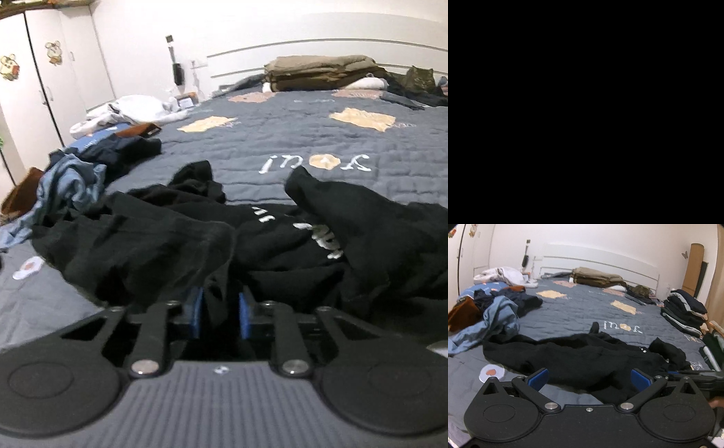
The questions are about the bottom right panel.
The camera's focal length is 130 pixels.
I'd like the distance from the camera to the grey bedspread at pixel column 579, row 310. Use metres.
0.671 metres from the camera.
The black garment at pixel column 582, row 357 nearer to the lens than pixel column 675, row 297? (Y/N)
Y.
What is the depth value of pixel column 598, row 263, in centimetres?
It's about 156.9 centimetres away.
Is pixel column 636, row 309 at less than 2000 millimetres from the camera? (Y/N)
Y.
